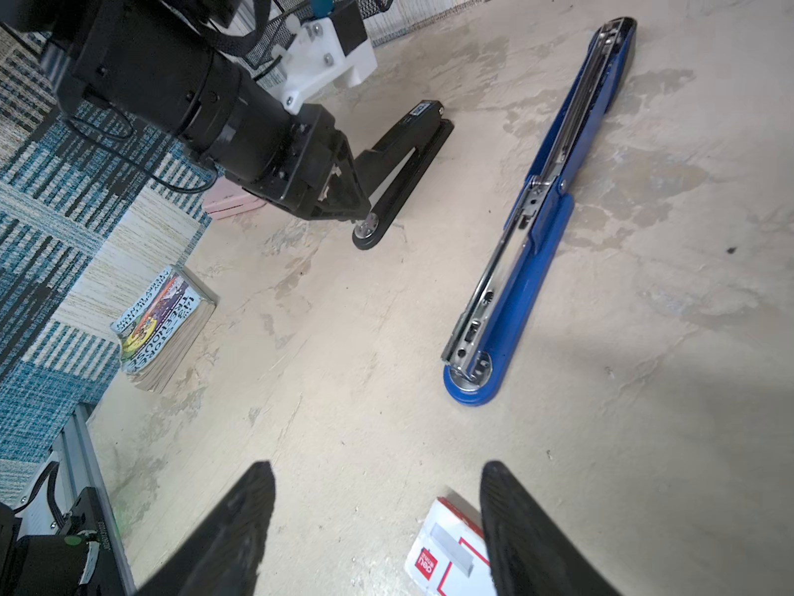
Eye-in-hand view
If I put my fingers on the left side of the black stapler at (408, 139), from the camera's view, are they between the black stapler at (408, 139) and the blue stapler at (530, 232)?
Answer: no
From the camera's viewpoint, should the blue stapler at (530, 232) be moved left or right to close the sideways gap to the black stapler at (408, 139)?
Answer: left
If someone wrongly assumed the black stapler at (408, 139) and the blue stapler at (530, 232) were equally far from the camera, would they overestimate or underestimate how big the black stapler at (408, 139) is compared with the blue stapler at (530, 232)?
Answer: underestimate
If the blue stapler at (530, 232) is ranked as more distant from the camera than the black stapler at (408, 139), is that ranking correct or wrong?
Answer: wrong
